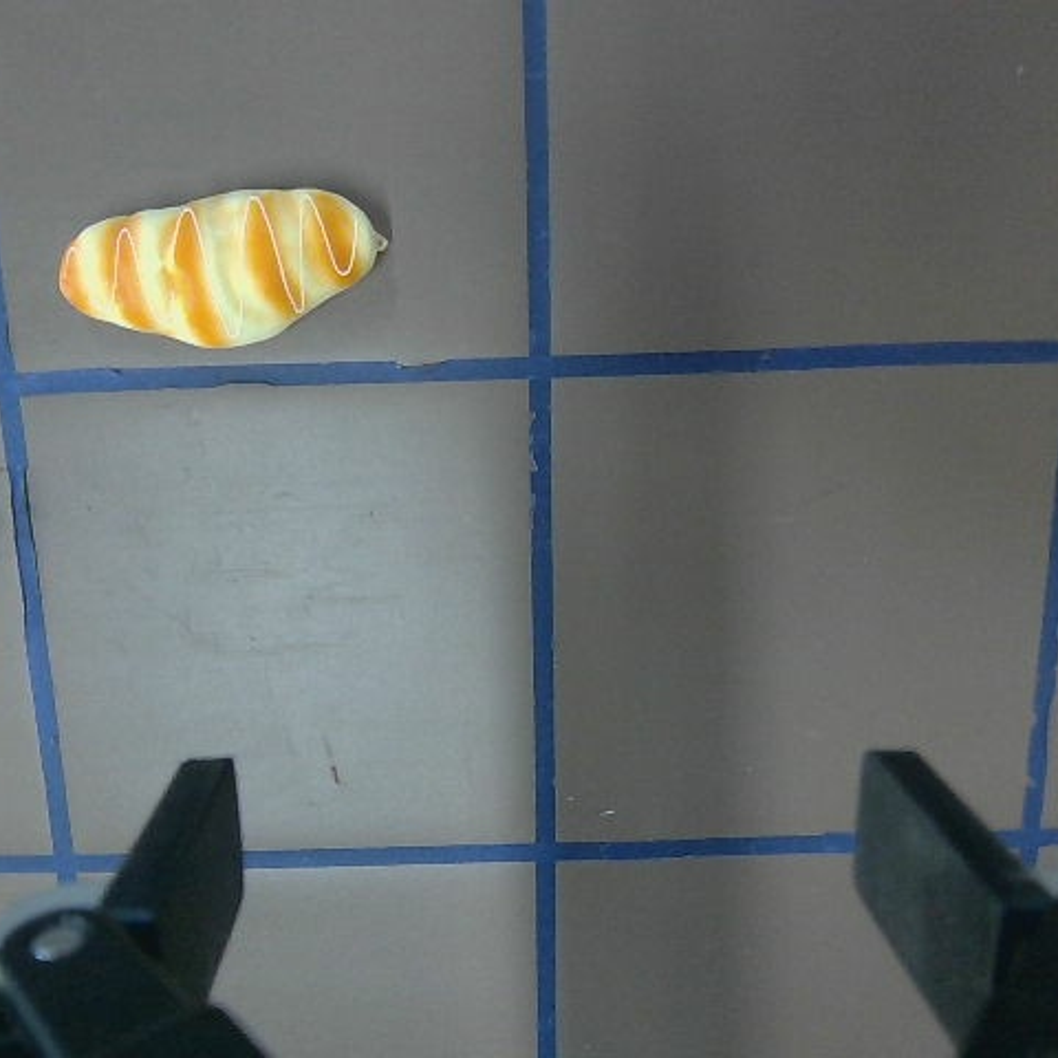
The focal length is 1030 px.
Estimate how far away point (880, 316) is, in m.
0.458
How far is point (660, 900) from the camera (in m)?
0.524
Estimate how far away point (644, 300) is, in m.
0.455
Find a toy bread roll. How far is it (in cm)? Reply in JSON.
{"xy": [225, 270], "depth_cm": 41.6}
